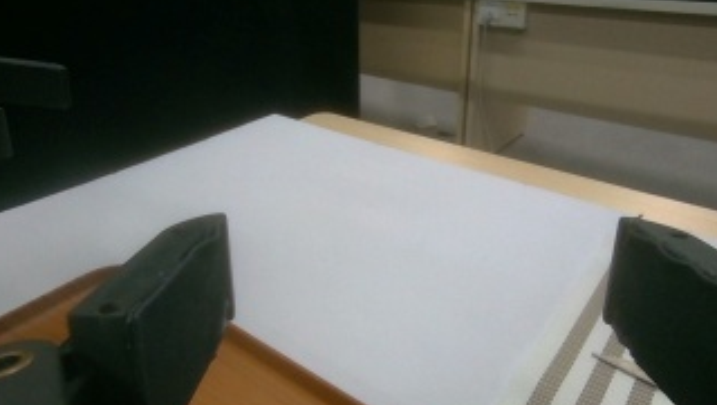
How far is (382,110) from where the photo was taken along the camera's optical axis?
6.784 feet

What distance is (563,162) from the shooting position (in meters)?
2.224

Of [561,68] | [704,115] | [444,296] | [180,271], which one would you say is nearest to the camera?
[180,271]

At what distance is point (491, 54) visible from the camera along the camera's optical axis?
1.612 m

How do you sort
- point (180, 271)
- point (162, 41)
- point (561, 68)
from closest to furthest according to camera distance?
point (180, 271)
point (162, 41)
point (561, 68)

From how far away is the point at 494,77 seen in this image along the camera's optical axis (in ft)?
5.390

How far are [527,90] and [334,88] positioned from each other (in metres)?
0.647

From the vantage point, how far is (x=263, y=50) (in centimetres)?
138.1

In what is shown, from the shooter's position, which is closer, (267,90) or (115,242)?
(115,242)

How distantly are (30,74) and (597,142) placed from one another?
8.383 feet

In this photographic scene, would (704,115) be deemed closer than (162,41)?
No

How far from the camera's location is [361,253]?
41.1 cm

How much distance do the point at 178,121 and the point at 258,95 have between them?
0.257m

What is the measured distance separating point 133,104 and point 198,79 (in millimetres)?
180

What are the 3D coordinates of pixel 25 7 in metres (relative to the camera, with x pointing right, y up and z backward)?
(-0.651, 0.382, -0.971)

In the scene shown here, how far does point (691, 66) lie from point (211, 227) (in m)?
1.548

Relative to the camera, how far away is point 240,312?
0.354m

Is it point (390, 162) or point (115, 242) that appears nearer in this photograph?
point (115, 242)

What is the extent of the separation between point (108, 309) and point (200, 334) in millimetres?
19

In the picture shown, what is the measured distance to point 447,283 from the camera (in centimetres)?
37.4

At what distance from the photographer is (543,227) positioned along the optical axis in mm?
439

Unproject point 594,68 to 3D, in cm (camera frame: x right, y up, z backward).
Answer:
(70.8, 40.2, -143.1)

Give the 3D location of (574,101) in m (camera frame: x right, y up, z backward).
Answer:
(0.682, 0.317, -1.510)
